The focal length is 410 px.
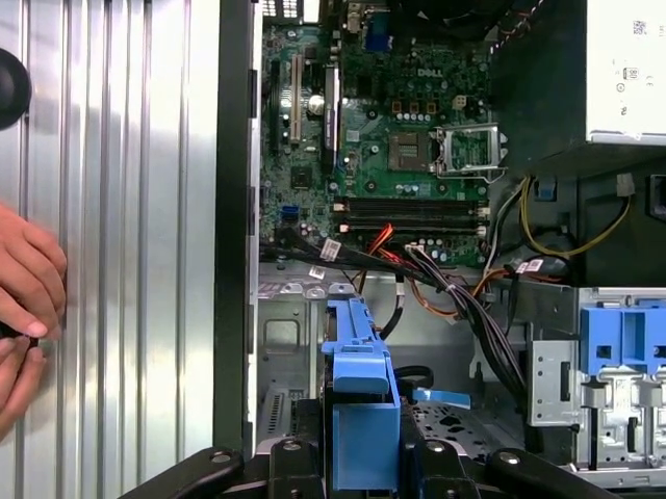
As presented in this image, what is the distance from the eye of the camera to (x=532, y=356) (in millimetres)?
289

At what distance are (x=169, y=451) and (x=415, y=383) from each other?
0.297m

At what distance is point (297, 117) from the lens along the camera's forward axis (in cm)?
40.6

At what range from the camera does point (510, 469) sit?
9.8cm

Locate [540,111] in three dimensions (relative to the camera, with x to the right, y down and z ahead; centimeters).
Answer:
(18.1, -12.2, 35.3)

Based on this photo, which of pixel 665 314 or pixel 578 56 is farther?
pixel 578 56

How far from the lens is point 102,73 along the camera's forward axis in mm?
420

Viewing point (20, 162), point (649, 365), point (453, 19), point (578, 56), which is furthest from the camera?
point (20, 162)

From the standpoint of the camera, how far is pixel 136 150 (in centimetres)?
42.2

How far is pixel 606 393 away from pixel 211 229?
36.8 cm

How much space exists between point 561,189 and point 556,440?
10.57 inches

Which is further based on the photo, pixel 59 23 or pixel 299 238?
pixel 59 23

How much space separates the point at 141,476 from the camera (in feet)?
1.381

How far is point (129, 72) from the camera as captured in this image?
0.422 m

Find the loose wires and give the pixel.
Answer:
[467, 313]

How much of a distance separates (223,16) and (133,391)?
1.181 feet

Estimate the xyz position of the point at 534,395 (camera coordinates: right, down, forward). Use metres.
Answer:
(0.143, 0.100, 0.288)

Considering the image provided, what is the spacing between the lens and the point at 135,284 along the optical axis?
1.382 feet
